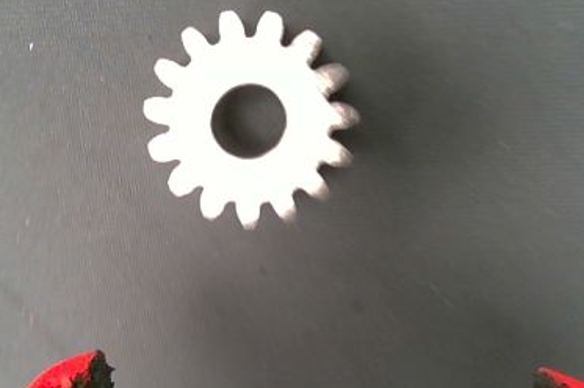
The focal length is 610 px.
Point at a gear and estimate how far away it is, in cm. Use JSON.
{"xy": [241, 60], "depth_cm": 11.6}
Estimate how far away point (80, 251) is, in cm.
15.3
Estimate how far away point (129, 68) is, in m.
0.141
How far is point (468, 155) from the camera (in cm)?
14.2
